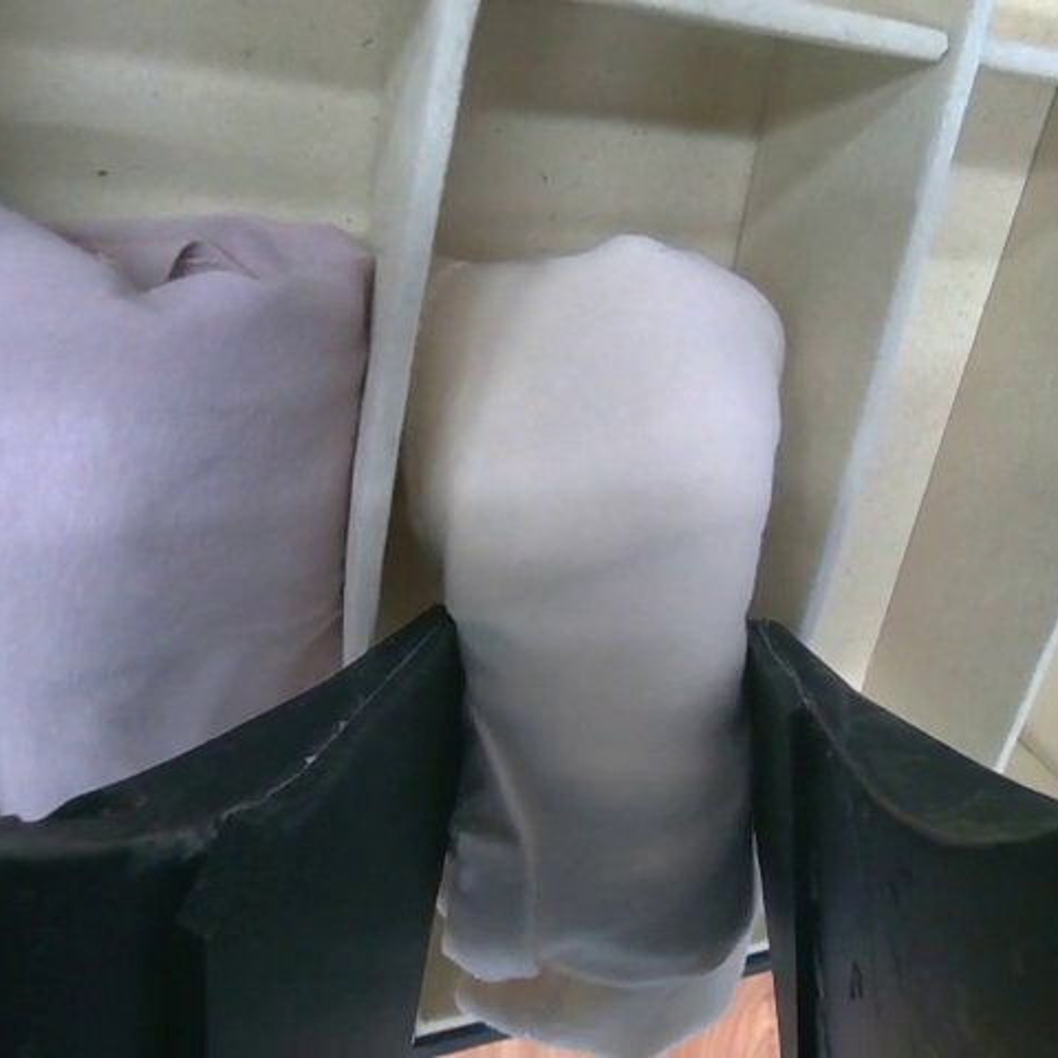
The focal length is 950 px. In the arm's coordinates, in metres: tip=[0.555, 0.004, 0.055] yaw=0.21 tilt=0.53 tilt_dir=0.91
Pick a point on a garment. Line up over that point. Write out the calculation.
Garment: pixel (124, 362)
Going straight down, the gripper lands at: (600, 638)
Offset right in the picture ≈ -0.053 m
Offset up in the picture ≈ 0.057 m
Picture right, in the arm's axes = (cos(yaw), sin(yaw)) = (cos(0.21), sin(0.21)) = (0.978, 0.208)
Picture up, in the arm's axes = (-sin(yaw), cos(yaw)) = (-0.208, 0.978)
Move = offset right × picture right + offset up × picture up = -0.053 × (0.978, 0.208) + 0.057 × (-0.208, 0.978) = (-0.064, 0.045) m
Goal = tip + move = (0.555, 0.004) + (-0.064, 0.045) = (0.491, 0.049) m
Distance to move = √((-0.064)² + 0.045²) = 0.078 m
Lined up before moving (within 0.02 m)? 0.078 ≥ 0.02, so no
